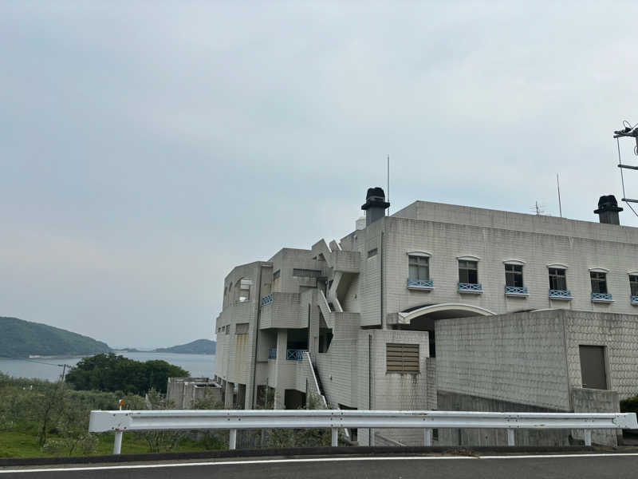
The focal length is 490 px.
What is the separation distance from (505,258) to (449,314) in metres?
5.21

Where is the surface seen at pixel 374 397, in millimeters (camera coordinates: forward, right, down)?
(22750, 2597, 7417)

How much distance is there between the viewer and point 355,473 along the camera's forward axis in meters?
7.48

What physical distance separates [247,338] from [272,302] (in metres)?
5.64

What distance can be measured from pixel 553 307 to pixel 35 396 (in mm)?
36493

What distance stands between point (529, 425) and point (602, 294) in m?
27.3

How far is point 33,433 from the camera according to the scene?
37.0m

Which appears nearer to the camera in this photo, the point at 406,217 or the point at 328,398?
the point at 328,398

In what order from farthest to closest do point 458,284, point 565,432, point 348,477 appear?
point 458,284 > point 565,432 > point 348,477

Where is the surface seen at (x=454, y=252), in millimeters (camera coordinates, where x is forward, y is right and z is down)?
(30125, 8436, 816)

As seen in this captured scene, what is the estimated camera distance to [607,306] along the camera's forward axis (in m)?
32.6

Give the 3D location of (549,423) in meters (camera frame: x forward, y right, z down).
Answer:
(9.98, 4.74, 3.78)

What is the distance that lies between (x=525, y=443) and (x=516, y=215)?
2302 centimetres

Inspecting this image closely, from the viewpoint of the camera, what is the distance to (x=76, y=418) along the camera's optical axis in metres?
34.9

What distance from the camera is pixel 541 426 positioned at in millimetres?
9852

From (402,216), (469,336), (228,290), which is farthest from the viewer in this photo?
(228,290)

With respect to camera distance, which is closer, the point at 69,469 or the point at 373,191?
the point at 69,469

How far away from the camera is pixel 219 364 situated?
48750 mm

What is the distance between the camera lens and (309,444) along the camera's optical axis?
18.2 m

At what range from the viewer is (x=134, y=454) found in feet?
26.2

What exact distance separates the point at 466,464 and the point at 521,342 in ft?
33.2

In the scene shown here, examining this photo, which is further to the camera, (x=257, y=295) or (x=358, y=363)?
(x=257, y=295)

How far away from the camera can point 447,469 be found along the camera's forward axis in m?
7.88
